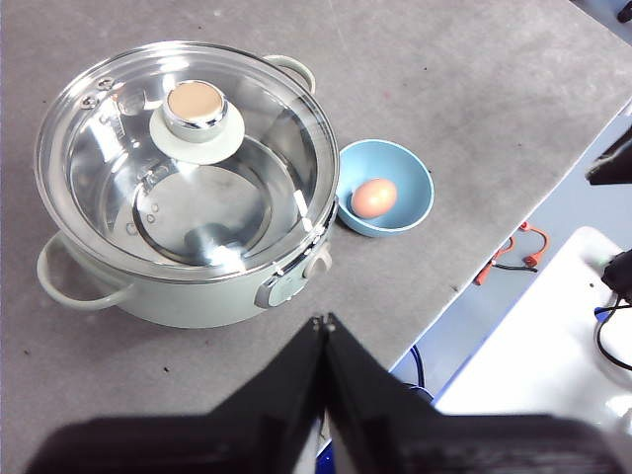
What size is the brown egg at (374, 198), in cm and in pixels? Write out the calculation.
Physical span ≈ 5.2 cm
Opposite edges: (352, 198), (396, 198)
Span in the image = 396 - 352 = 44 px
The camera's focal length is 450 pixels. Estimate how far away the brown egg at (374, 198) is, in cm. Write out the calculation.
Distance from the camera = focal length * physical span / span in the image = 450 * 5.2 / 44 = 53.2 cm
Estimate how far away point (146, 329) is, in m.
0.441
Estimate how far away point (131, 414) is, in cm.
40.6
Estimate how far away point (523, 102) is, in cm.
67.1
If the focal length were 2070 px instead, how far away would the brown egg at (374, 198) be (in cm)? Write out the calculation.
Distance from the camera = focal length * physical span / span in the image = 2070 * 5.2 / 44 = 244.6 cm
